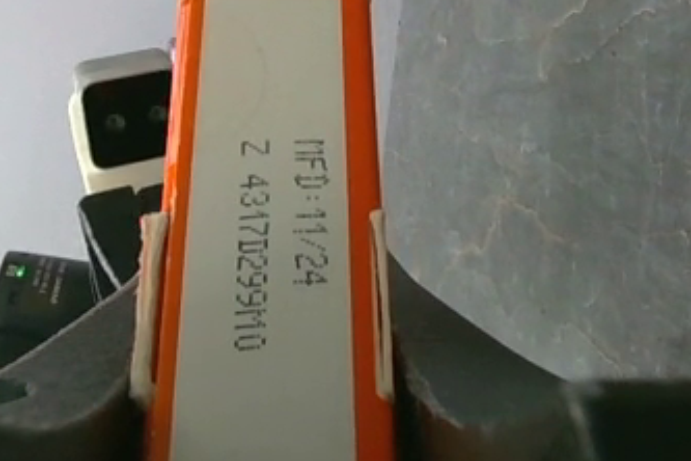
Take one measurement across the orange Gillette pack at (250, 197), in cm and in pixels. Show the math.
Actual span ≈ 2.3 cm
Edge pixels: (162, 202), (378, 192)
Apparent span = sqrt((378 - 162)^2 + (202 - 192)^2) = 216 px
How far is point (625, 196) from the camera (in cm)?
28.8
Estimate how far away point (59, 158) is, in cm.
75.3
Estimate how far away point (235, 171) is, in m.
0.09
